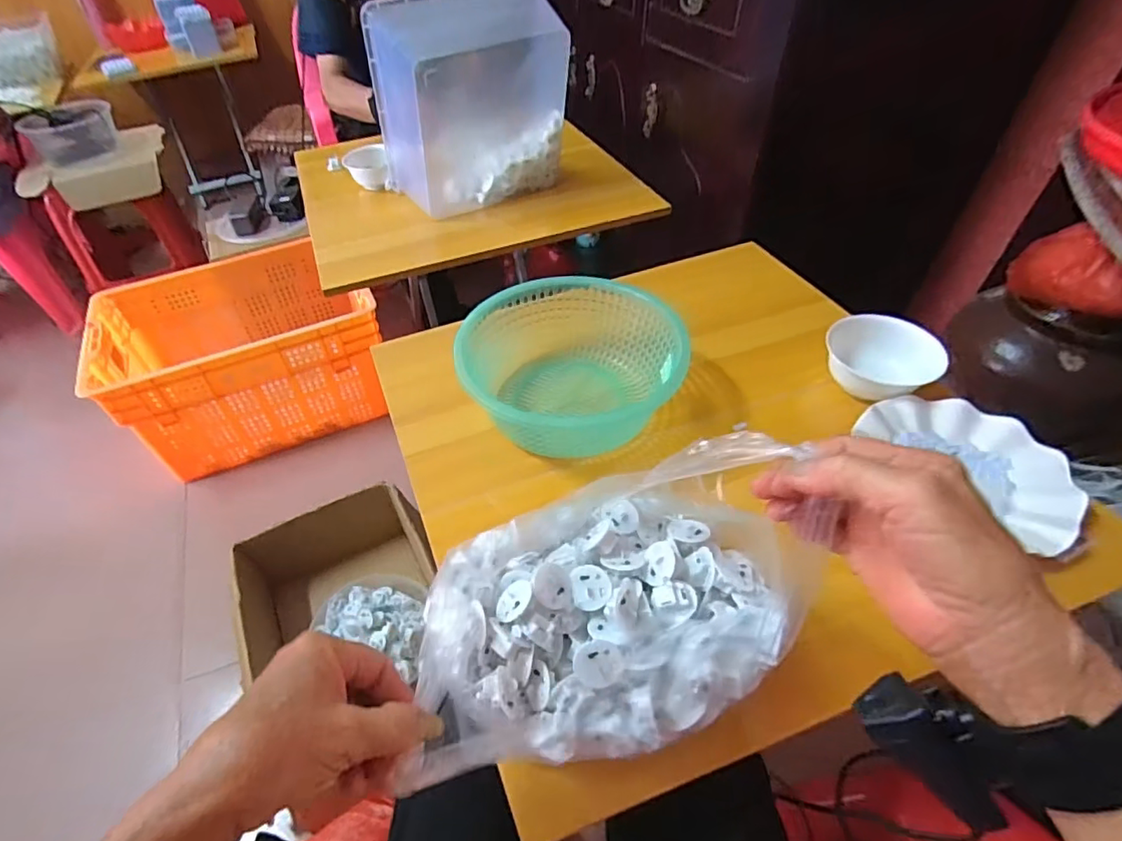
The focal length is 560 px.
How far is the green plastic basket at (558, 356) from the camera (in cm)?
62.2
